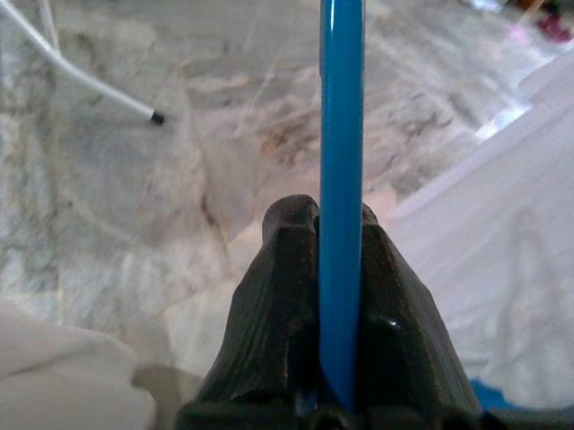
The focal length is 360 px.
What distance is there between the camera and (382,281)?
63 millimetres

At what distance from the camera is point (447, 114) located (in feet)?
4.234

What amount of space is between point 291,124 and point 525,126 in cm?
61.4

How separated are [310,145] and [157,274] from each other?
1.757ft

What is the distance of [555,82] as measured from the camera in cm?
53.1

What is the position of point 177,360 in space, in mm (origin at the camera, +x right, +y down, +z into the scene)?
(-195, 266, 643)

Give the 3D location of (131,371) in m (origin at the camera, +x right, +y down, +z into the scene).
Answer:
(-0.264, 0.272, 0.614)

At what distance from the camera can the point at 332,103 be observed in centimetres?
6.1

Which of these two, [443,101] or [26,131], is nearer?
[26,131]

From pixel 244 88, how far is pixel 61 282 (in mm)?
700

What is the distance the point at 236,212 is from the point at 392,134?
0.595 meters

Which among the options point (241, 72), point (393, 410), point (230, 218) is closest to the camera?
point (393, 410)

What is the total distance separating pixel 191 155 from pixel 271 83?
1.269 ft

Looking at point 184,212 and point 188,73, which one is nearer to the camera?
point 184,212

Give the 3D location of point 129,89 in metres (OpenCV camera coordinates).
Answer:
(-0.413, -0.320, 0.949)

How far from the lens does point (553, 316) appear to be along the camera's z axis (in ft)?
1.207

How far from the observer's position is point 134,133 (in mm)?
882

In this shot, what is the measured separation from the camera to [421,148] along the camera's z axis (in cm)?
115.1

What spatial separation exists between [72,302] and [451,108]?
4.272ft

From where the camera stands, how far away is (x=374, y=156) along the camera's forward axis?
3.500ft

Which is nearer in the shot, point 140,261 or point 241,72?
point 140,261

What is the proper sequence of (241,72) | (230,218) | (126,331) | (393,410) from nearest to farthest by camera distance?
1. (393,410)
2. (126,331)
3. (230,218)
4. (241,72)

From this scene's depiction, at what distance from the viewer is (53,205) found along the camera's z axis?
2.417ft
